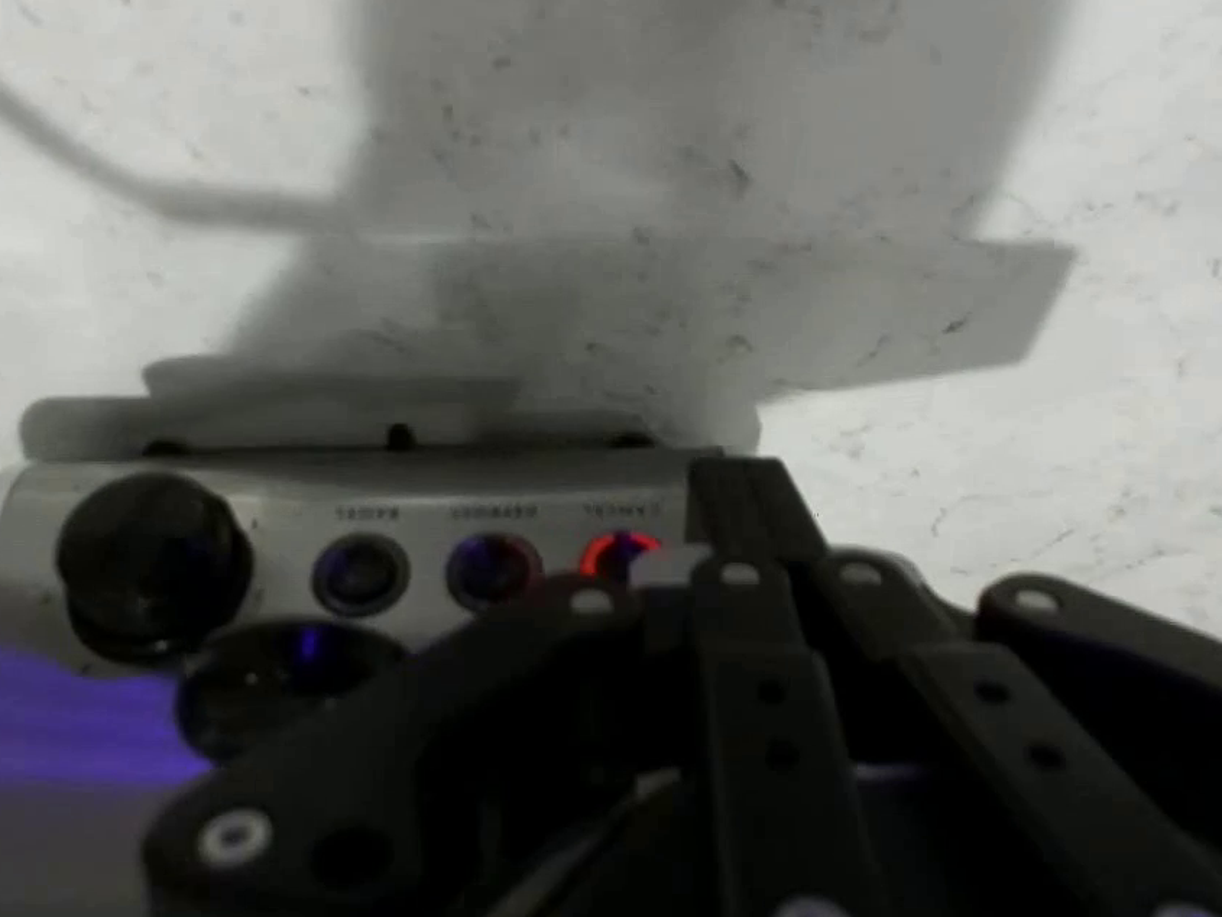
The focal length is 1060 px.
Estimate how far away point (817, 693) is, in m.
0.097
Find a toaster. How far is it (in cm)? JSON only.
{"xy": [26, 815], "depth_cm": 15.1}
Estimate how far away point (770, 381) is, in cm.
21.6
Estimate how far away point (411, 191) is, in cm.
17.7
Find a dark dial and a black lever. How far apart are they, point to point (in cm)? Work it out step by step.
Dark dial: pixel (149, 564), depth ≈ 16.2 cm
Black lever: pixel (281, 683), depth ≈ 16.5 cm
Difference in the image plane ≈ 2.7 cm
Depth difference = 16.5 - 16.2 = 0.3 cm
Straight-line distance = sqrt(difference in the image plane^2 + depth difference^2) = sqrt(2.7^2 + 0.3^2) = 2.7 cm
